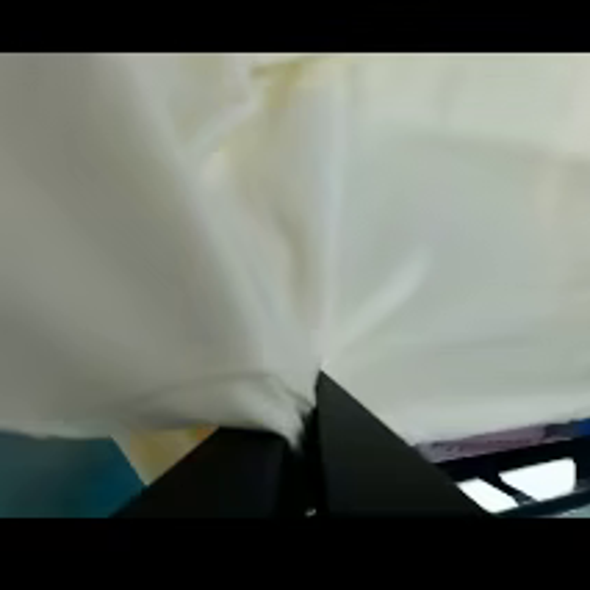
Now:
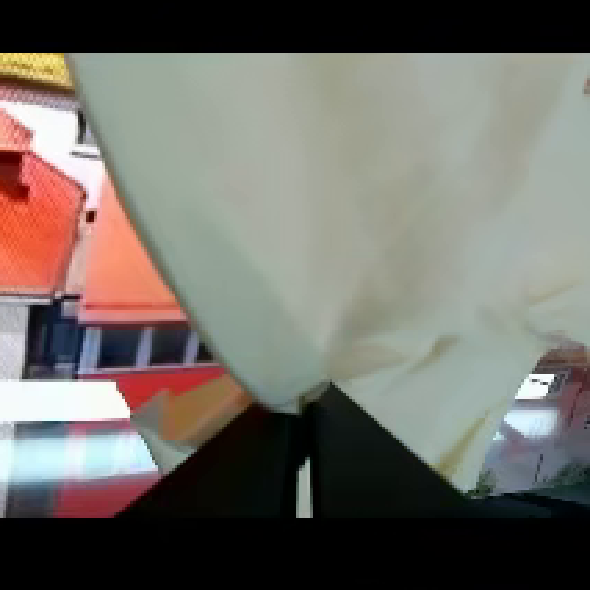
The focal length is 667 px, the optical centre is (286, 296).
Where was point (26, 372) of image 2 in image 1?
out of view
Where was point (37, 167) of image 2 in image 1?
out of view
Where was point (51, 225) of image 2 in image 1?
out of view
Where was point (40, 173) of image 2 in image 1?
out of view
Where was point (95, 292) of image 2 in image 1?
out of view
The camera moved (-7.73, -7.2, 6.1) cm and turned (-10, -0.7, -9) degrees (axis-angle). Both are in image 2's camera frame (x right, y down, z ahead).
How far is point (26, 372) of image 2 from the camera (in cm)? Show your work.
Same point in image 1: out of view, so can't triangulate
Depth ~ 18.5 cm
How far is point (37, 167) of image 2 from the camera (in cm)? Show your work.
Same point in image 1: out of view, so can't triangulate
Depth ~ 16.6 cm
